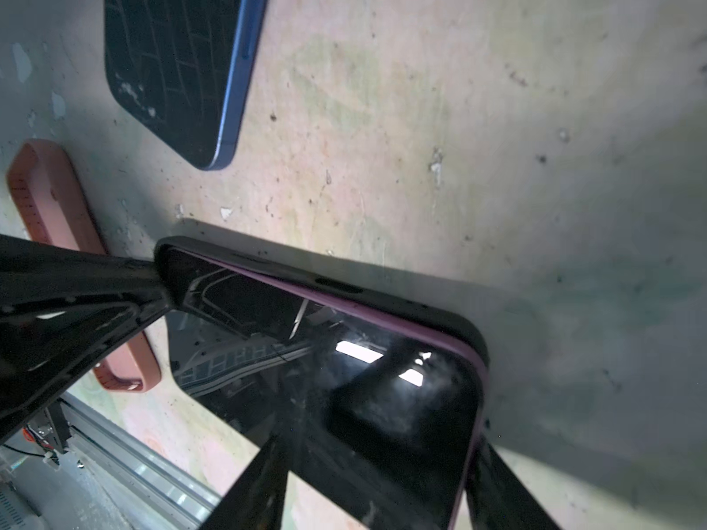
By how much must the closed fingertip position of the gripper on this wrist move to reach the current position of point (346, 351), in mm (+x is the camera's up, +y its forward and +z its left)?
(28, 4, 6)

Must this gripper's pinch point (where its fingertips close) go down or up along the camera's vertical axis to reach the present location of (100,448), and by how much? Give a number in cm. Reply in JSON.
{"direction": "down", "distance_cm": 11.2}

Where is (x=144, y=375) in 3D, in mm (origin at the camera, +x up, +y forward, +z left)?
(-64, 188, 127)

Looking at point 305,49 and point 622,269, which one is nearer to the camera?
point 622,269

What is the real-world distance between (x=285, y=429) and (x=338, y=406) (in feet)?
0.113

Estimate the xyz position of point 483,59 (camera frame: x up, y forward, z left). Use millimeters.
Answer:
(48, 75, -33)

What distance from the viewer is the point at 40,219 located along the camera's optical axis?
0.708 feet

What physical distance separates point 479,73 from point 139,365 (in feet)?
0.726

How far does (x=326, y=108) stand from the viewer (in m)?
0.098

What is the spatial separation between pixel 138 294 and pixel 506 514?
0.146 meters

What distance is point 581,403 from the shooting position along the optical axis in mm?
82

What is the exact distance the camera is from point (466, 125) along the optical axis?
80 millimetres

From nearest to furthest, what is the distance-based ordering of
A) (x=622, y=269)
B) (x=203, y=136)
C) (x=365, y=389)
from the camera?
(x=622, y=269) → (x=365, y=389) → (x=203, y=136)

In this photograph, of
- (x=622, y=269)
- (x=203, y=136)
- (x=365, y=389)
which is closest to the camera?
(x=622, y=269)

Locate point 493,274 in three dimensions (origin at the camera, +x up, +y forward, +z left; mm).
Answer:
(-3, 85, -41)

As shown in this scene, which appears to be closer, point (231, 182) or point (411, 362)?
point (411, 362)

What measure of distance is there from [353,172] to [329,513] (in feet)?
0.522

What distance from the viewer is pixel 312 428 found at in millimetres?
113

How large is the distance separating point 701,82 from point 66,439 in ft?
1.636

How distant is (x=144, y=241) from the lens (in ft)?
0.553

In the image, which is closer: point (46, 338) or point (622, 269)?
point (622, 269)

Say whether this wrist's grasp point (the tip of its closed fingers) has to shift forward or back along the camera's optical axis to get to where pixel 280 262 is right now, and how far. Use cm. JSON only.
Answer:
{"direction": "forward", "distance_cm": 3.2}

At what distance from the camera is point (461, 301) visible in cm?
9.2

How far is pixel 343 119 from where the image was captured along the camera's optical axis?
0.316 ft

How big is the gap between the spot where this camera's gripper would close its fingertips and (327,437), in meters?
0.024

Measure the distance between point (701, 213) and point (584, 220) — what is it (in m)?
0.021

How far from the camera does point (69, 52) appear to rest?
0.157 metres
